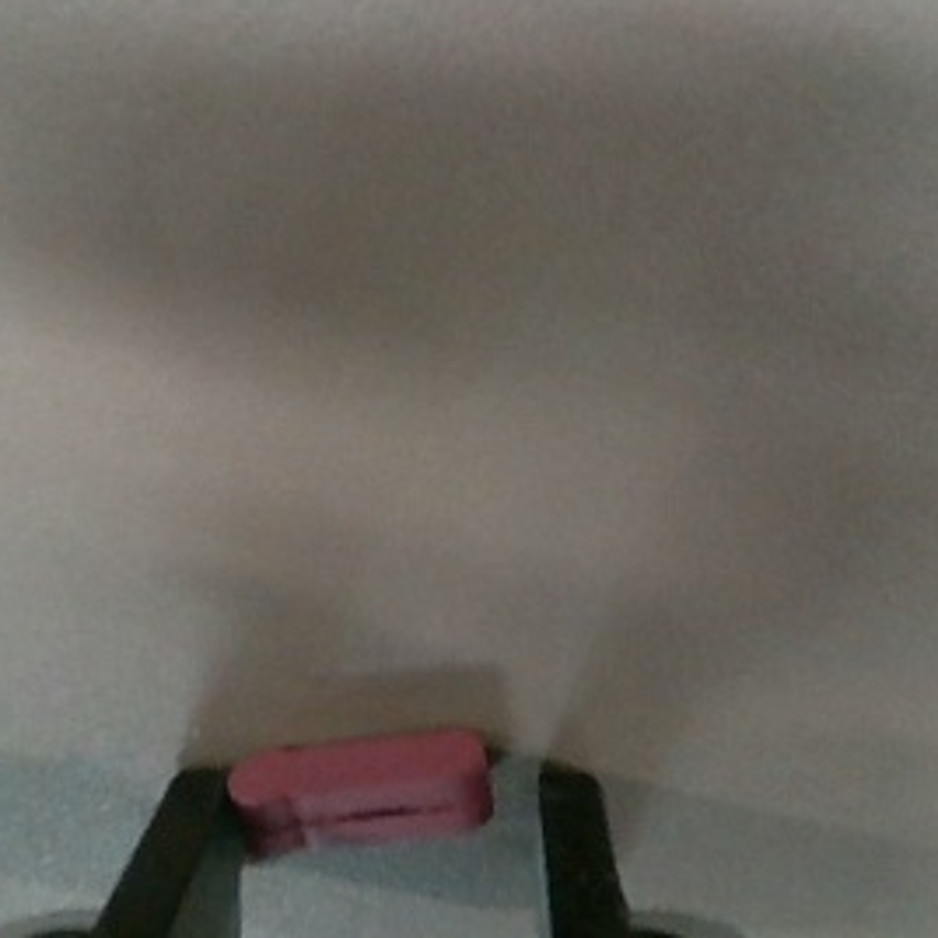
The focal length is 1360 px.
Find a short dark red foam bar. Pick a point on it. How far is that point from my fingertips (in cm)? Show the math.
Where the fingertips would meet: pixel (380, 850), depth ≈ 16.4 cm
Short dark red foam bar: pixel (365, 778), depth ≈ 14.4 cm
Forward = object depth − fingertip depth = 14.4 − 16.4 = -2.0 cm
Right of the fingertips ≈ 0.0 cm
Down from the fingertips ≈ -1.5 cm
Total distance = √(forward² + right² + down²) = √((-2.0)² + 0.0² + (-1.5)²) = 2.5 cm
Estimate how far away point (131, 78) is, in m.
0.12
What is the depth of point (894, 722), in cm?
15.0
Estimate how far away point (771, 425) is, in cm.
13.7
